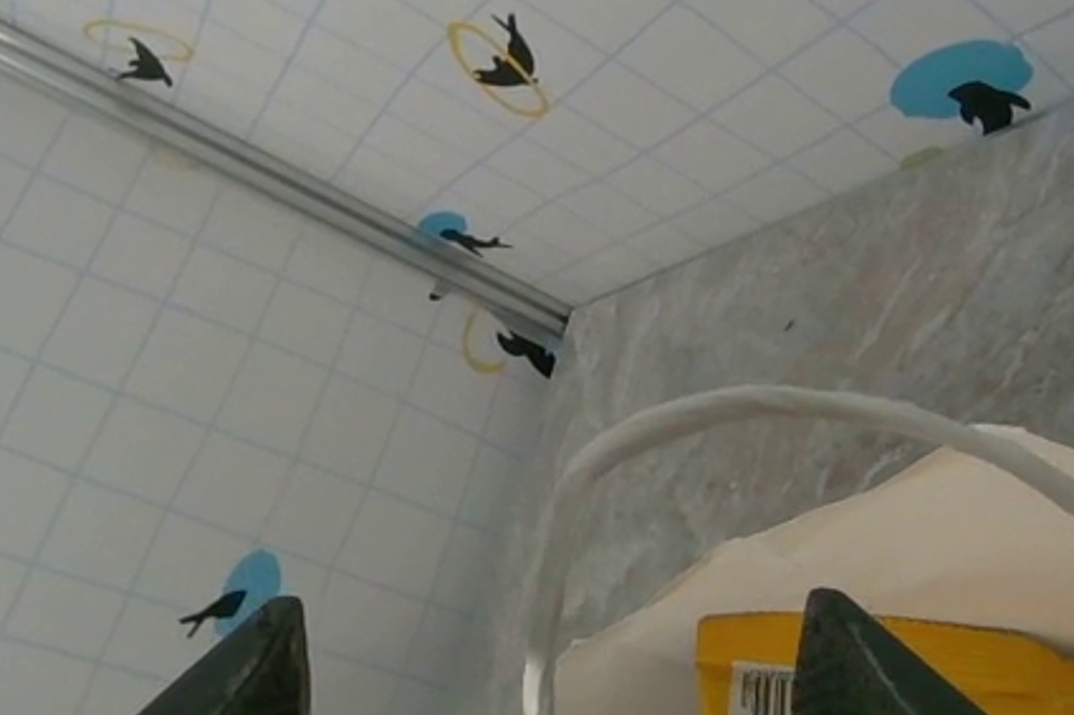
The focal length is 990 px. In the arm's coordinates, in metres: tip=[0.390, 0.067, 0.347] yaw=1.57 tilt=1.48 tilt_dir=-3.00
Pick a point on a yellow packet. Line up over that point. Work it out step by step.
Yellow packet: pixel (999, 675)
Where the gripper would land: right of the image
Gap right in the image ≈ -0.045 m
Gap up in the image ≈ 0.072 m
Image right, in the arm's axes = (cos(yaw), sin(yaw)) = (cos(1.57), sin(1.57)) = (0.001, 1.000)
Image up, in the arm's axes = (-sin(yaw), cos(yaw)) = (-1.000, 0.001)
Move = gap right × image right + gap up × image up = -0.045 × (0.001, 1.000) + 0.072 × (-1.000, 0.001) = (-0.072, -0.045) m
New position = tip + move = (0.390, 0.067) + (-0.072, -0.045) = (0.318, 0.022) m
Length of the move = √((-0.072)² + (-0.045)²) = 0.085 m
Lined up to begin with (within 0.02 m)? 0.085 ≥ 0.02, so no
